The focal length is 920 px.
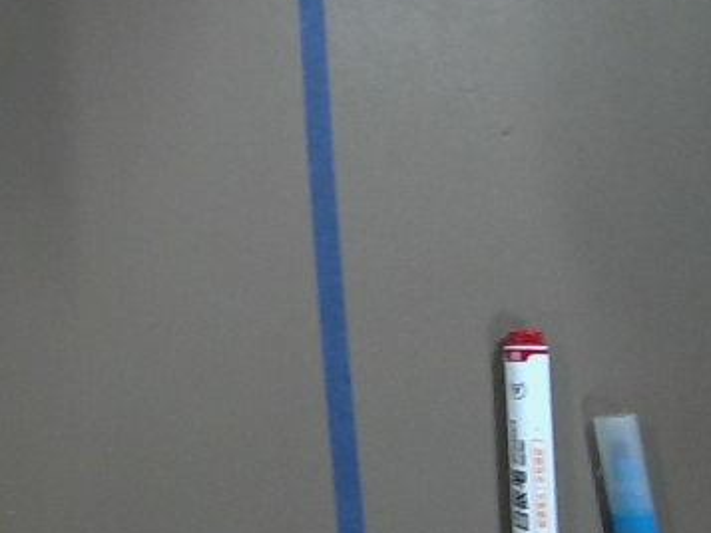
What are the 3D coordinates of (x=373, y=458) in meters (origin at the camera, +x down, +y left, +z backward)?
(0.070, -0.006, -0.343)

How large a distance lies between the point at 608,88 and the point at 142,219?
0.194m

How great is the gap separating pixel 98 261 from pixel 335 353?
93 millimetres

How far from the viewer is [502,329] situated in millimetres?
360

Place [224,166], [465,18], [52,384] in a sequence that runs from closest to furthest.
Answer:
[52,384], [224,166], [465,18]

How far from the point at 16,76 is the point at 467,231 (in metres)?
0.180

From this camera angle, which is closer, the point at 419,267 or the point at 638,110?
the point at 419,267

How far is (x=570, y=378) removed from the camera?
36.4 cm

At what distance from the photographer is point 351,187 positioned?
0.353 metres

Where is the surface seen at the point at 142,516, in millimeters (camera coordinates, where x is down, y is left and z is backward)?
(88, 75, -323)

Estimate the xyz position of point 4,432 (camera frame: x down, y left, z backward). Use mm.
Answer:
(58, 122, -316)

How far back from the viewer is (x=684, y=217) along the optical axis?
382 mm

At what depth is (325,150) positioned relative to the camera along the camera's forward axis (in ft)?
1.156

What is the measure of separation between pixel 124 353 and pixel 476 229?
14.2cm

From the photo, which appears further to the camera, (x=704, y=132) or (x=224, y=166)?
(x=704, y=132)

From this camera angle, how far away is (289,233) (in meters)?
0.346

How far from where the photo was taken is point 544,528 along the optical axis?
1.118 feet

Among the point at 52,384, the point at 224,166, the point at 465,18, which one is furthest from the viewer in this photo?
the point at 465,18

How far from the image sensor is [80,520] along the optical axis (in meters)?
0.318

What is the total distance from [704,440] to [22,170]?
0.278 meters

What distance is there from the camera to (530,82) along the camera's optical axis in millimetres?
374

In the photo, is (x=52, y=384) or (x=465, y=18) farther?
(x=465, y=18)

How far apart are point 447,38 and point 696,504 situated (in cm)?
20.3
